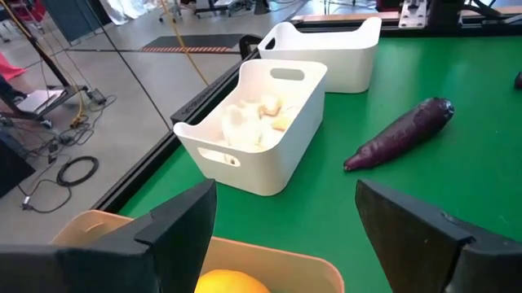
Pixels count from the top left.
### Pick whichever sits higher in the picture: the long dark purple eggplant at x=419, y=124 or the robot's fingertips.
the long dark purple eggplant at x=419, y=124

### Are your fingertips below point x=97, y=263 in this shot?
no

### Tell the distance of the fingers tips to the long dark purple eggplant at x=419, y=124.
27.7 cm

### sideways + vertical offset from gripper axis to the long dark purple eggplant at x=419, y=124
right: 17.7 cm and down: 2.5 cm

